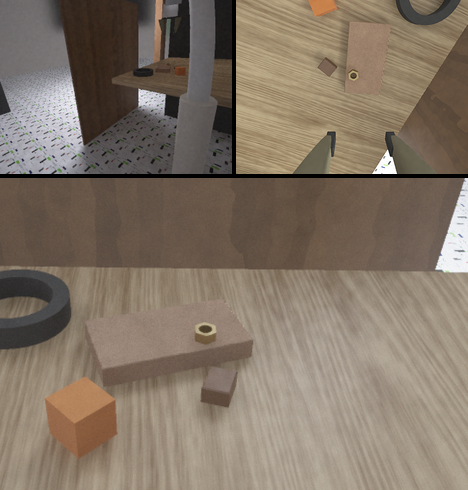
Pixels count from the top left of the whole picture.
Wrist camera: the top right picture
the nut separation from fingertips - 17 centimetres
